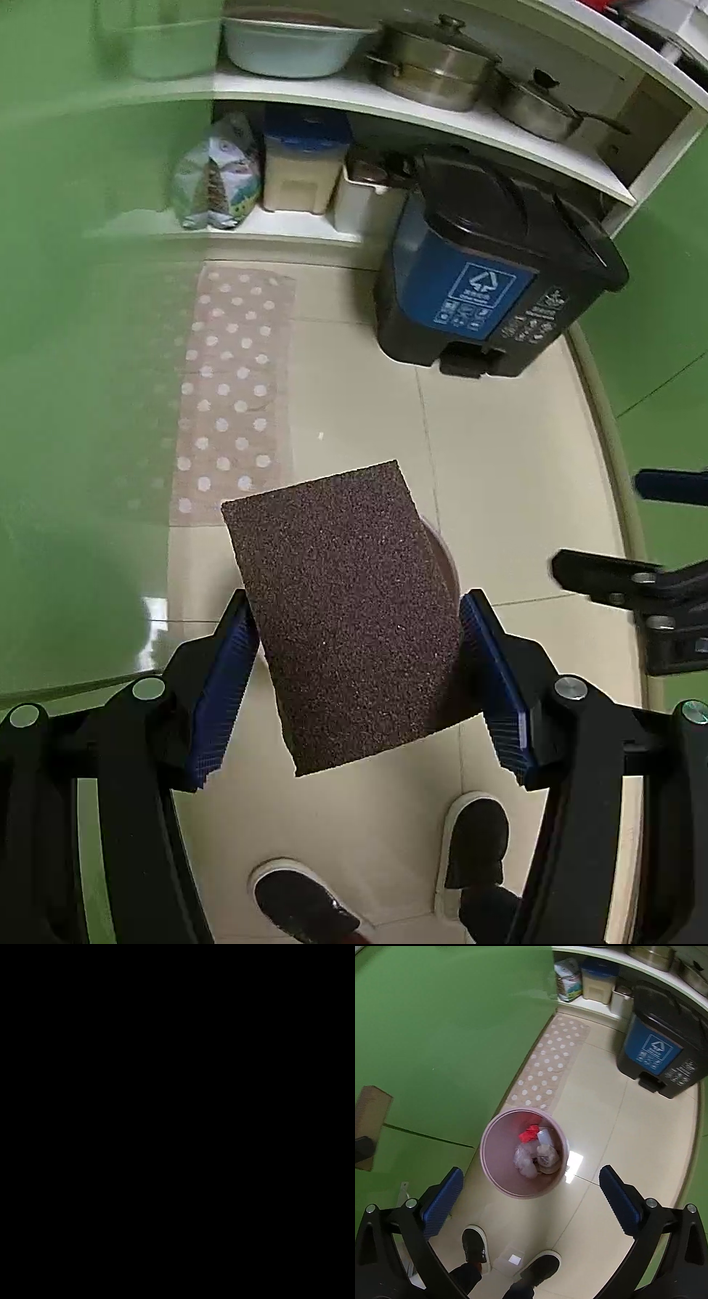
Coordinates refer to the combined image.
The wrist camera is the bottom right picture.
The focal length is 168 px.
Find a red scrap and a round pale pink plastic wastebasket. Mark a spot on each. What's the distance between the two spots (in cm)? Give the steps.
Red scrap: at (529, 1133), depth ≈ 52.4 cm
Round pale pink plastic wastebasket: at (522, 1188), depth ≈ 41.1 cm
Gap across the image ≈ 13.6 cm
Depth gap = 52.4 - 41.1 = 11.3 cm
Straight-line distance = sqrt(gap across the image^2 + depth gap^2) = sqrt(13.6^2 + 11.3^2) = 17.7 cm
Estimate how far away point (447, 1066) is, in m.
0.336
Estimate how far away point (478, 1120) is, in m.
0.573
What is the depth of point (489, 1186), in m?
0.647
